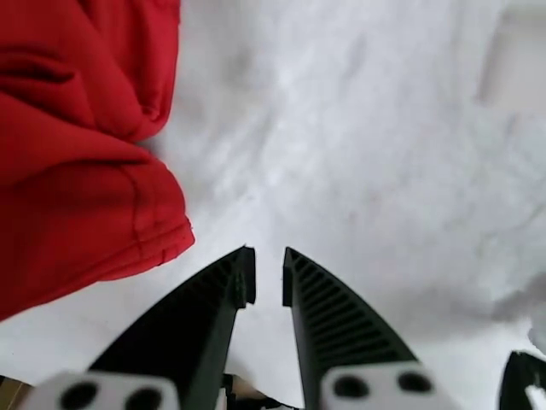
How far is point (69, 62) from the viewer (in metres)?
0.085

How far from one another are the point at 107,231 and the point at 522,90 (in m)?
0.132

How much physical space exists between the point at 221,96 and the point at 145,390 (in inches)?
3.44

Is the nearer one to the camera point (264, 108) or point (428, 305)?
point (264, 108)

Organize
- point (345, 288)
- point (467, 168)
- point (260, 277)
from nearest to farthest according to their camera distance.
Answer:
point (345, 288) < point (467, 168) < point (260, 277)

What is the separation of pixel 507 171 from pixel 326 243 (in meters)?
0.074

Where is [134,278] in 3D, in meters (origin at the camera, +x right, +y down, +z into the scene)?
(-0.067, 0.036, 0.187)

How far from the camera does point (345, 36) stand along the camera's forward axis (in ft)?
0.367

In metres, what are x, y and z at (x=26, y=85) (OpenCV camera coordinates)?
(-0.050, -0.024, 0.078)

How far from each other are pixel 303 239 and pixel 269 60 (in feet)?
0.257

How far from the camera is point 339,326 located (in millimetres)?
93

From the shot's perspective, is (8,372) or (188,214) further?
(8,372)

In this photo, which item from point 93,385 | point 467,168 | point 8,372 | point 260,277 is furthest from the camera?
point 8,372

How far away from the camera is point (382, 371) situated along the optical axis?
0.253 feet

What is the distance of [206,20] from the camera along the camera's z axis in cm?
11.0

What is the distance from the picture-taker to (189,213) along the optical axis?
0.158m

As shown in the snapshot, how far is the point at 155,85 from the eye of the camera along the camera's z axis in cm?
11.1

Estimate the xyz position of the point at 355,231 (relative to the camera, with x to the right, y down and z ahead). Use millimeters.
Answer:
(35, 11, 163)

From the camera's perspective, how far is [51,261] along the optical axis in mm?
95

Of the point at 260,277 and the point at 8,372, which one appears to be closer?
the point at 260,277

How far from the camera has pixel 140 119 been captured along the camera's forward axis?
0.105m

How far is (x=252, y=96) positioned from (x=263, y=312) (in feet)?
0.395

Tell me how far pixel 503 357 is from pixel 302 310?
19.5 centimetres
